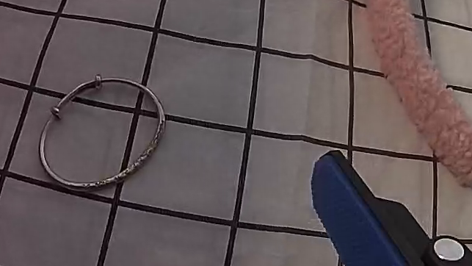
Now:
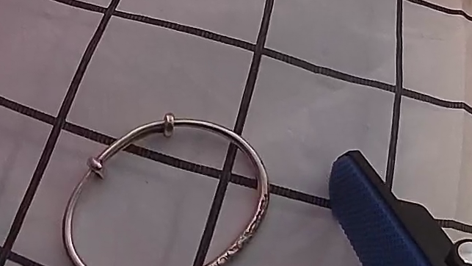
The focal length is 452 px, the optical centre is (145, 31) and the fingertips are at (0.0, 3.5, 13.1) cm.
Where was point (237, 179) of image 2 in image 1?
[144, 112]
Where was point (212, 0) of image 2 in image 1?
[125, 0]
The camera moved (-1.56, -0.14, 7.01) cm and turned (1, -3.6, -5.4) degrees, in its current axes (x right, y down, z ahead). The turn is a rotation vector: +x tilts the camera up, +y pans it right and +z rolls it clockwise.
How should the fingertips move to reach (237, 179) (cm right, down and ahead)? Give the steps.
In image 1: (144, 112)
Lens distortion: small
Without the rotation = (144, 112) rotated by (-1, 3.6, 5.4) degrees = (164, 121)
Disparity in x = 164 - 237 = -73 px
Pixels from centre = 164 - 145 = 19 px
Depth = (focal length × move right - pixels from centre × move ahead) / disparity = (452 × (-1.56) - 19 × 7.01) / (-73) = (-705.12 - 133.19) / (-73) = -838.31 / (-73) = 11.5 cm
Right of the camera ≈ 2.5 cm
Down from the camera ≈ 3.9 cm
From the fingertips = (right, down, depth) - fingertips = (2.5, 3.9, 11.5) - (0.0, 3.5, 13.1) = (2.5, 0.4, -1.6) cm
Would the fingertips close on that exact spot? maybe
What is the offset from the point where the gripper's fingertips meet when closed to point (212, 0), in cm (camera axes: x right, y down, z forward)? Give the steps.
In image 1: (125, 0)
Lens distortion: small
Without the rotation = (125, 0) rotated by (-1, 3.6, 5.4) degrees = (156, 8)
Disparity in x = 156 - 212 = -56 px
Pixels from centre = 156 - 145 = 11 px
Depth = (focal length × move right - pixels from centre × move ahead) / disparity = (452 × (-1.56) - 11 × 7.01) / (-56) = (-705.12 - 77.11) / (-56) = -782.23 / (-56) = 14.0 cm
Right of the camera = (x - centre x) × depth / focal length = (212 - 145) × 14.0 / 452 = 2.1 cm
Down from the camera = (y - centre y) × depth / focal length = (0 - 31) × 14.0 / 452 = -1.0 cm
From the fingertips = (right, down, depth) - fingertips = (2.1, -1.0, 14.0) - (0.0, 3.5, 13.1) = (2.1, -4.5, 0.9) cm
Would the fingertips close on that exact spot? no
